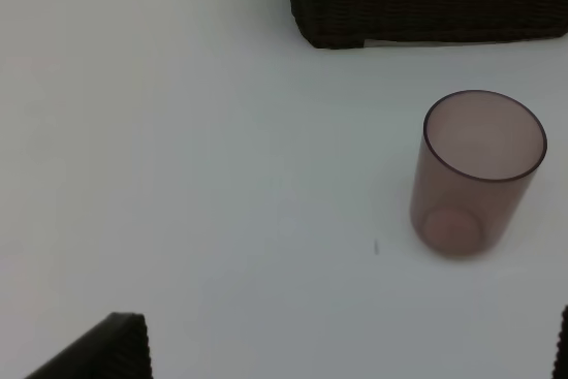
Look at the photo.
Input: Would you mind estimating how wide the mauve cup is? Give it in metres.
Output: The mauve cup has a width of 0.064 meters.
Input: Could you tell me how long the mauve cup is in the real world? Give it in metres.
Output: The estimate for the length of the mauve cup is 0.104 meters.
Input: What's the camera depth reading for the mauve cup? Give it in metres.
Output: Measured from the camera, the mauve cup is 0.395 meters away.
